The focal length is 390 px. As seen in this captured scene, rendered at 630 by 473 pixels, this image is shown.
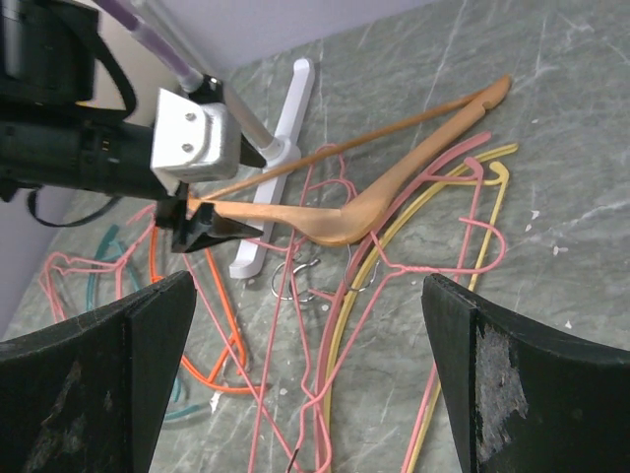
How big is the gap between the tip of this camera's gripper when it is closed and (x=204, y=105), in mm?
145

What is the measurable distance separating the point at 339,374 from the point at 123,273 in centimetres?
40.3

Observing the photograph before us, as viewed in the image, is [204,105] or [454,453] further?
[454,453]

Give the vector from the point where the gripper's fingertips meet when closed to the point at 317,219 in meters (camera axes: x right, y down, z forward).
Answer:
(-0.002, -0.033, 0.282)

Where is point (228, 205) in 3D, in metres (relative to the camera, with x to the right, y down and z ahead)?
(-0.123, -0.037, 0.508)

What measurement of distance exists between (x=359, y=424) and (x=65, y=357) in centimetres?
32.0

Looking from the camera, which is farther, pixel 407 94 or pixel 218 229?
pixel 407 94

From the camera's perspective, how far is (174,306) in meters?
0.130

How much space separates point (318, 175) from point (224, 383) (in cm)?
27.9

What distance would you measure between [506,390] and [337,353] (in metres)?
0.318

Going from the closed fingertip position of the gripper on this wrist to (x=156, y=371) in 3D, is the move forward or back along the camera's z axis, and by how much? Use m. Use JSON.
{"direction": "back", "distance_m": 0.034}

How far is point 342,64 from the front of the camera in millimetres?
609

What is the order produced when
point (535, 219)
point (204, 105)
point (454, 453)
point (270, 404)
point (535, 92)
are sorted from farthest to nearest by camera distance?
point (535, 92)
point (270, 404)
point (535, 219)
point (454, 453)
point (204, 105)

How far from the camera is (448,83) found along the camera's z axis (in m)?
0.493

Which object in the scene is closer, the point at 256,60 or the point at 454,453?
the point at 454,453

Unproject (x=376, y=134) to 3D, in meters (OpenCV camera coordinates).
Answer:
(0.068, -0.125, 0.489)

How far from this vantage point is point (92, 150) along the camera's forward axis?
266 millimetres

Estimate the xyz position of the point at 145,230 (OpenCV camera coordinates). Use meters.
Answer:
(-0.291, -0.006, 0.632)

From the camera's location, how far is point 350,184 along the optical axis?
46.3cm

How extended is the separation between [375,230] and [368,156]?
0.121 m

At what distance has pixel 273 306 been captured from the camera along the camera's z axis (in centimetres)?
44.9

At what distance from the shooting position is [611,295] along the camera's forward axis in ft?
1.013

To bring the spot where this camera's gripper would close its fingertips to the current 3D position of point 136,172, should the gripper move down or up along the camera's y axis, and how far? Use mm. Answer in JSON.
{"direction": "up", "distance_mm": 61}

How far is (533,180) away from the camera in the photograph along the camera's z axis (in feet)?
1.256

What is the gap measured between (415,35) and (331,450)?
547 mm

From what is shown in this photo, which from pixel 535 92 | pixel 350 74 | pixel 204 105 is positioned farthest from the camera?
pixel 350 74

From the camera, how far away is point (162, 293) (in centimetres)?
12.2
